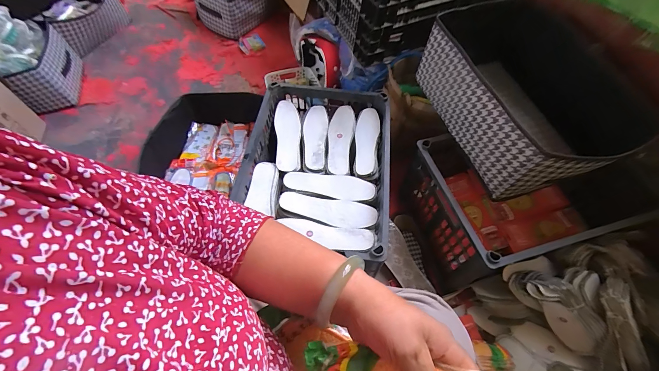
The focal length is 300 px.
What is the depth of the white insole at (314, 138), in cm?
82.4
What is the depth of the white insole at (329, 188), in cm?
74.0
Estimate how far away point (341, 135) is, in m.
0.813
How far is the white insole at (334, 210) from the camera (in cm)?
69.8
